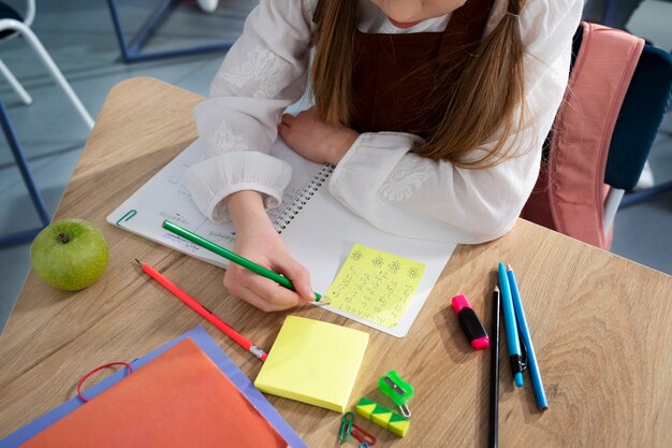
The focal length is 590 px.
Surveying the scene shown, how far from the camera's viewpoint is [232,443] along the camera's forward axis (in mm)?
595

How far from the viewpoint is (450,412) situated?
2.07ft

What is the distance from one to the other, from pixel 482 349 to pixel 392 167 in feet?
0.98

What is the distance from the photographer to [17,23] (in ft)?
5.28

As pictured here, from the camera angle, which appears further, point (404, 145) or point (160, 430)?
point (404, 145)

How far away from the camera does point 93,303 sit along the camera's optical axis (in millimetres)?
739

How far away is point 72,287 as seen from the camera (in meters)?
0.74

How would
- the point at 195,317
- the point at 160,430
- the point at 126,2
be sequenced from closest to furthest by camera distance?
1. the point at 160,430
2. the point at 195,317
3. the point at 126,2

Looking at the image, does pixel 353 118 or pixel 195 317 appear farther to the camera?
pixel 353 118

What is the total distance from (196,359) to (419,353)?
26 centimetres

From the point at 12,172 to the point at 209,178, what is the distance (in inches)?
60.0

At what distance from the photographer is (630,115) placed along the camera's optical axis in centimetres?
98

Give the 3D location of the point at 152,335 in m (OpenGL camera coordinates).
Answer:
(-0.22, -0.13, -0.70)

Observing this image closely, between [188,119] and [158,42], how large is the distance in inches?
70.0

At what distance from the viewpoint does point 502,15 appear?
0.79m

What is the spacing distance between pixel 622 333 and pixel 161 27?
2517 millimetres

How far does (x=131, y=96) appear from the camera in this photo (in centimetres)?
108

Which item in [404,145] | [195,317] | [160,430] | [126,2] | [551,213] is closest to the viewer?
[160,430]

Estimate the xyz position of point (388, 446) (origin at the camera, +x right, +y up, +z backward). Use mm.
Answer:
(54, -229, -604)

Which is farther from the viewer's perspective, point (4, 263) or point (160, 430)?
point (4, 263)

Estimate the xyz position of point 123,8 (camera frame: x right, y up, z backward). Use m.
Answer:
(-1.02, 1.03, -2.80)

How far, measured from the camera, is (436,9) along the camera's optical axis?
72 cm

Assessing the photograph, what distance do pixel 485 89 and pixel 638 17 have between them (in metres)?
2.19
